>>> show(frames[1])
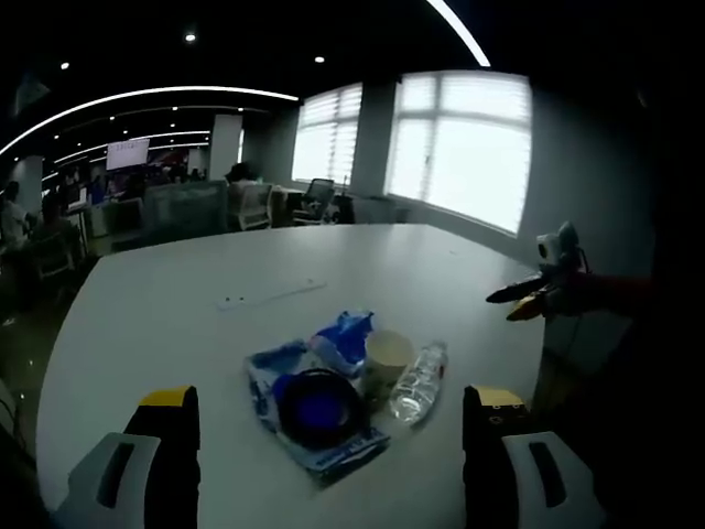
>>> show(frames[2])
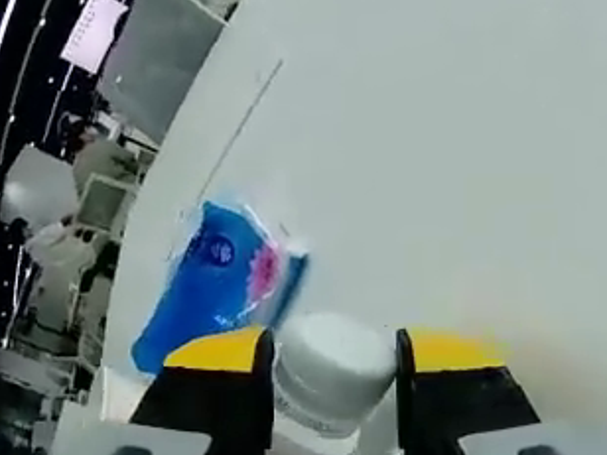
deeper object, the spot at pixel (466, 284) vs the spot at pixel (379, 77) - The spot at pixel (379, 77).
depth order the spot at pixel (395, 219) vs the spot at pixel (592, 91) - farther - The spot at pixel (395, 219).
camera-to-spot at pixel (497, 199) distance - 16.9cm.
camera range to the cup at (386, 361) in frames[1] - 29.1cm.
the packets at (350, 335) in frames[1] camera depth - 39.6cm.
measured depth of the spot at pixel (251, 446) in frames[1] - 22.1cm.
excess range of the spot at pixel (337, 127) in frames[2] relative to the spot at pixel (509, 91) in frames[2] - 10.5cm.
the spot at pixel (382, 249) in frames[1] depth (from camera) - 83.8cm.
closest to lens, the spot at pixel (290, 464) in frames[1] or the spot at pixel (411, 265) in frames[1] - The spot at pixel (290, 464) in frames[1].
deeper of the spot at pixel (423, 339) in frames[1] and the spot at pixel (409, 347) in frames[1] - The spot at pixel (423, 339) in frames[1].
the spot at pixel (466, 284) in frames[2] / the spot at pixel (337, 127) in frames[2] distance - 17.2cm.
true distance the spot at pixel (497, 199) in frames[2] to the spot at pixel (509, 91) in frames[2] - 6.6cm.
